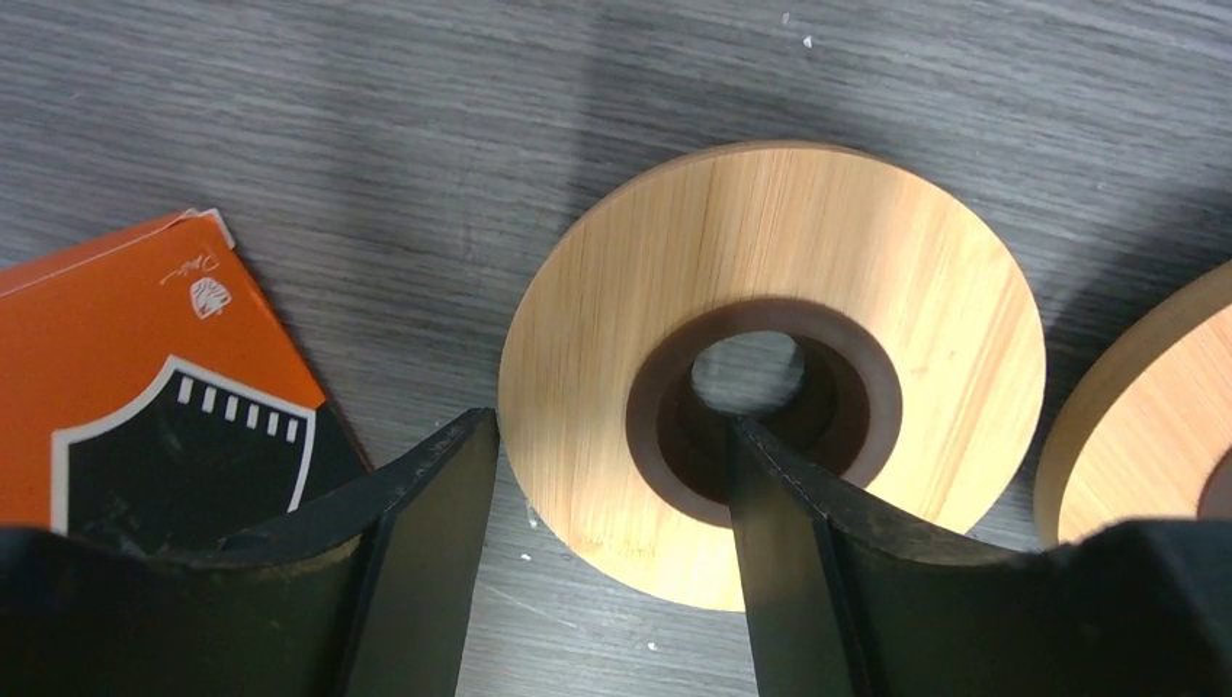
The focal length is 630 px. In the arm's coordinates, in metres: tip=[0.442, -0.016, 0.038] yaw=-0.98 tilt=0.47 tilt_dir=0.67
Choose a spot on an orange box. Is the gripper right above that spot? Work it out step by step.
Orange box: at (130, 376)
Going straight down, the gripper lands at: (605, 427)
Error right in the image ≈ -0.091 m
Error up in the image ≈ 0.024 m
Image right, in the arm's axes = (cos(yaw), sin(yaw)) = (cos(-0.98), sin(-0.98)) = (0.557, -0.830)
Image up, in the arm's axes = (-sin(yaw), cos(yaw)) = (0.830, 0.557)
Move = error right · image right + error up · image up = -0.091 · (0.557, -0.830) + 0.024 · (0.830, 0.557) = (-0.031, 0.089) m
Goal = tip + move = (0.442, -0.016) + (-0.031, 0.089) = (0.411, 0.073) m
Length of the move = √((-0.031)² + 0.089²) = 0.094 m
Lined up (within 0.02 m)? 0.094 ≥ 0.02, so no
